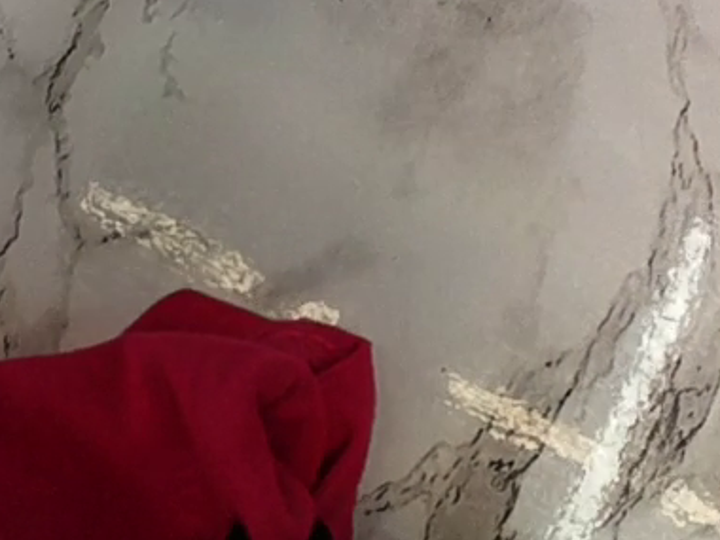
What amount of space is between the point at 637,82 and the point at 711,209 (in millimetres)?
28

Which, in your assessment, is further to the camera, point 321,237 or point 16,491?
point 321,237

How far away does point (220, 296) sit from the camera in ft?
0.36

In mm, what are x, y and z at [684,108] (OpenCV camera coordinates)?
(64, -29, 111)

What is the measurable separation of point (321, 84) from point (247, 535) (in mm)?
78

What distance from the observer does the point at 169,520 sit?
89mm

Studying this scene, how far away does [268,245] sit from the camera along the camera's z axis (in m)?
0.11

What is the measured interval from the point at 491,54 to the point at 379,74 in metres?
0.02

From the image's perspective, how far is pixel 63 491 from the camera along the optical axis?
0.09m

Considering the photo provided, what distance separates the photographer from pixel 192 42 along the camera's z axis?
0.382ft

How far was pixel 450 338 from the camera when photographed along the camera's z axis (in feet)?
0.35

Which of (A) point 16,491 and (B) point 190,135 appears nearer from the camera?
(A) point 16,491

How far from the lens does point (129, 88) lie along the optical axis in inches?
4.57

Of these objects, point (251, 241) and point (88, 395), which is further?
point (251, 241)

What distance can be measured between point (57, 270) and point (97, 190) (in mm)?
17

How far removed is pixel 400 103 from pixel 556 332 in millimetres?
49

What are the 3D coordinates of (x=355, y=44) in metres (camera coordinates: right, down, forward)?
(0.000, -0.042, 0.115)

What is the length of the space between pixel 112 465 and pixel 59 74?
0.08 meters

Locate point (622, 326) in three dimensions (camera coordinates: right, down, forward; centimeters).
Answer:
(4.6, 1.0, 10.7)

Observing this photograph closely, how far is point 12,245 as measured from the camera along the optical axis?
11.4 cm

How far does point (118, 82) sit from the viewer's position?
116mm
